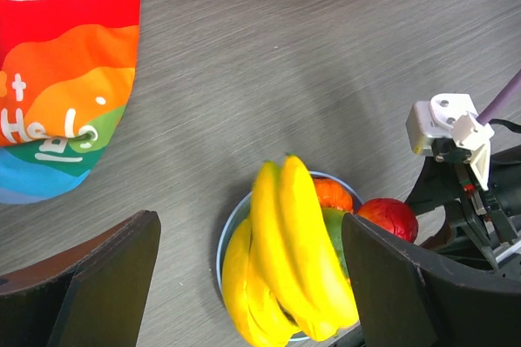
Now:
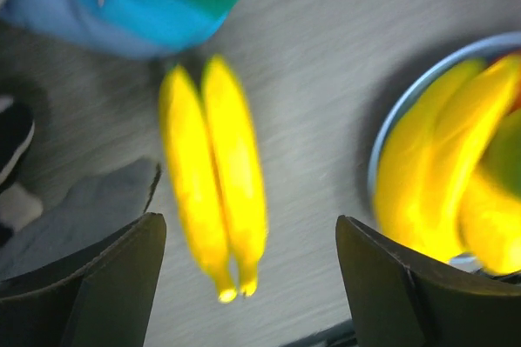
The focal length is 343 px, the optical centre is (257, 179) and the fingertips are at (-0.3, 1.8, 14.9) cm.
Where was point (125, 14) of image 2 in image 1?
[4, 177]
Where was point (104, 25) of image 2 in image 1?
out of view
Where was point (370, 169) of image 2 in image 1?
[217, 271]
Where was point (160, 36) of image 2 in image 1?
[34, 190]
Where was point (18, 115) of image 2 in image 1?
out of view
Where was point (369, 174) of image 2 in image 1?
[217, 275]
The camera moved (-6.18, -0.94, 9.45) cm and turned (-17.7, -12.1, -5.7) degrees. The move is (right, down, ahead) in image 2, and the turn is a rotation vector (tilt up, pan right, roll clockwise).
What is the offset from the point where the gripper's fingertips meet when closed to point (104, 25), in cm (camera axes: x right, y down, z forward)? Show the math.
Match in image 1: out of view, so can't triangulate
Depth ~ 22.0 cm
Right of the camera ~ -10.0 cm
Down from the camera ~ -10.0 cm
Offset = (right, down, depth) - fingertips = (-10.0, -10.0, 22.0) - (-0.3, 1.8, 14.9) = (-9.7, -11.8, 7.1) cm
Would the fingertips close on that exact spot? no
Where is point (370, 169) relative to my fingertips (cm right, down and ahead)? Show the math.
Match in image 1: (217, 271)
Lens distortion: small
Without the rotation = (217, 271) rotated by (17.7, 12.1, 5.7) degrees = (287, 162)
Shift in x = 287 - 370 = -83 px
Pixels from centre = 287 - 257 = 30 px
Depth = (focal length * move right - pixels from centre * move ahead) / shift = (343 * (-6.18) - 30 * 9.45) / (-83) = (-2119.74 - 283.5) / (-83) = -2403.24 / (-83) = 29.0 cm
Right of the camera = (x - centre x) * depth / focal length = (370 - 257) * 29.0 / 343 = 9.6 cm
Down from the camera = (y - centre y) * depth / focal length = (169 - 179) * 29.0 / 343 = -0.8 cm
Offset = (right, down, depth) - fingertips = (9.6, -0.8, 29.0) - (-0.3, 1.8, 14.9) = (9.9, -2.6, 14.1) cm
Would the fingertips close on that exact spot? no
